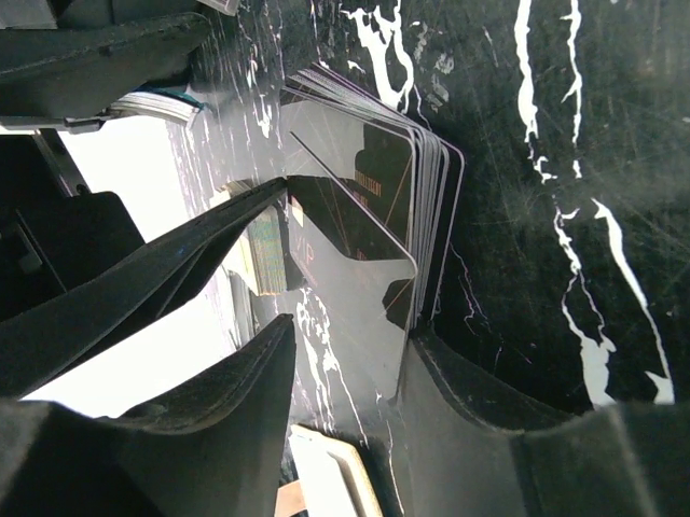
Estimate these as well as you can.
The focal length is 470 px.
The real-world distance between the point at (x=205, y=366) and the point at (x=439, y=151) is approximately 79.5 cm.
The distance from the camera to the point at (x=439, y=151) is 10.7 cm.
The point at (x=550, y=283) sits 9.3 cm from the camera.
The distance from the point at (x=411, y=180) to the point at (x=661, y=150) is 5.1 cm.
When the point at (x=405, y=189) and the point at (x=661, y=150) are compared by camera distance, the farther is the point at (x=405, y=189).
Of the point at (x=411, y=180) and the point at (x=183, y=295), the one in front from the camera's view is the point at (x=411, y=180).
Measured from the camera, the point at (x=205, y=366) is 82.4 cm away.
